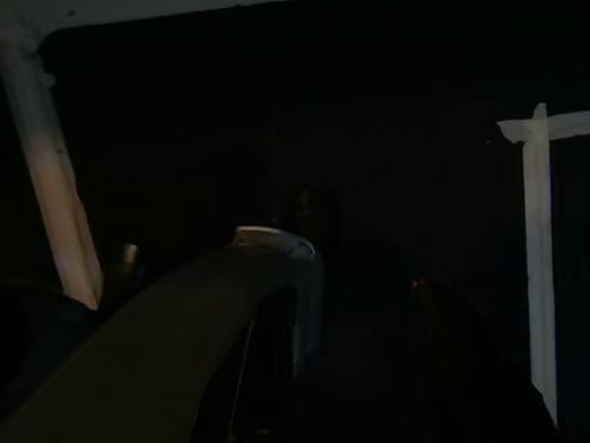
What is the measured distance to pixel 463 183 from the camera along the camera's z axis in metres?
0.628

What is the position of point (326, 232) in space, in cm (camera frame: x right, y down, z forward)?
(4.5, 1.5, 65.2)

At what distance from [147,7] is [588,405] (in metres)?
0.866

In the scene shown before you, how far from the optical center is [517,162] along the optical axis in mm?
618

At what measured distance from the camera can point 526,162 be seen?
61.7 centimetres

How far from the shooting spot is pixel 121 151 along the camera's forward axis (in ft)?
2.141

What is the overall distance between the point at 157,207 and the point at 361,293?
318 mm

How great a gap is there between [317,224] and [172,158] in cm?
22.3

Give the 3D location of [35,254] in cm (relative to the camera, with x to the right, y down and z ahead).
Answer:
(-37.9, 4.9, 68.3)

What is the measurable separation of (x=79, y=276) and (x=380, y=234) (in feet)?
1.459

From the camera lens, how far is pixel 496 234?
2.092 ft

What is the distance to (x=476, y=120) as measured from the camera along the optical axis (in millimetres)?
613

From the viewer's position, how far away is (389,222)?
25.38 inches

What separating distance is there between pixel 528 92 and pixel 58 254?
2.306 feet

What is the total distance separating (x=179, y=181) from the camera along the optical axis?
2.146ft

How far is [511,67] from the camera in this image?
599 millimetres

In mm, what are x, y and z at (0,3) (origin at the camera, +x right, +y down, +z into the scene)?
(-391, -289, 632)

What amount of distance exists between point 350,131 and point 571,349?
466mm
